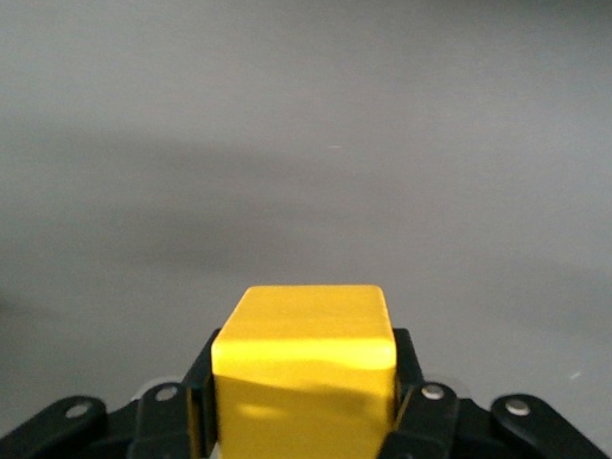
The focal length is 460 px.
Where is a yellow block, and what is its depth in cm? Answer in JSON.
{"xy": [306, 355], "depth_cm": 12.0}
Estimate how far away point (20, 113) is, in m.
0.396
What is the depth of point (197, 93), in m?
0.381
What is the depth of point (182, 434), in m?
0.094
